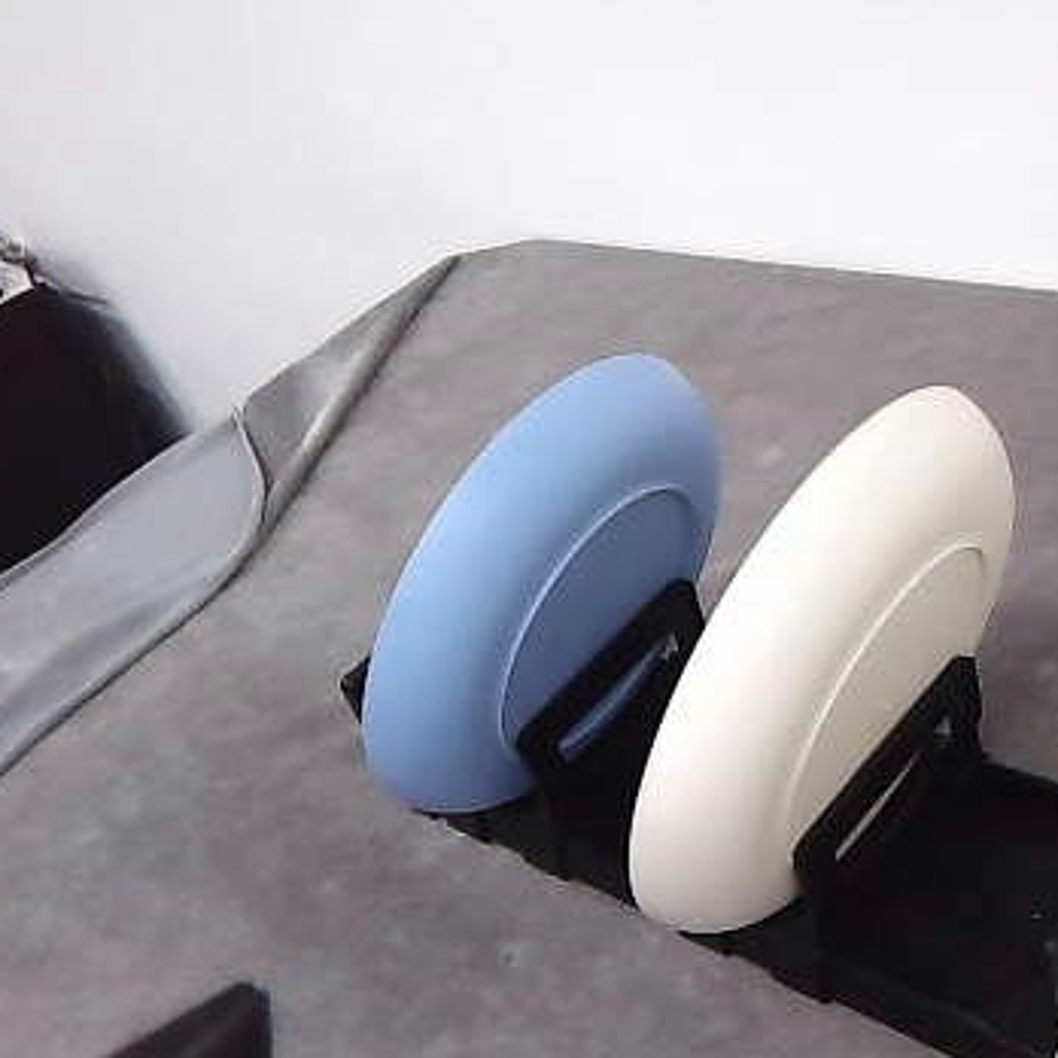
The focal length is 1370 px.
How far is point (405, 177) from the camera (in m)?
1.140
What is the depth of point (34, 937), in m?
0.625
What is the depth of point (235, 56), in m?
1.179
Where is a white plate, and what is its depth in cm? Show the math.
Pixel: (867, 579)
Edges: (639, 903), (991, 426)
Apparent size = sqrt((991 - 639)^2 + (903 - 426)^2) = 593 px
Actual size: about 18.6 cm
Distance from the camera = focal length * actual size / apparent size = 1370 * 18.6 / 593 = 43.0 cm
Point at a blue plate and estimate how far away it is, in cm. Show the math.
Pixel: (585, 503)
Edges: (380, 776), (690, 386)
Apparent size = sqrt((690 - 380)^2 + (776 - 386)^2) = 498 px
Actual size: about 18.5 cm
Distance from the camera = focal length * actual size / apparent size = 1370 * 18.5 / 498 = 50.9 cm
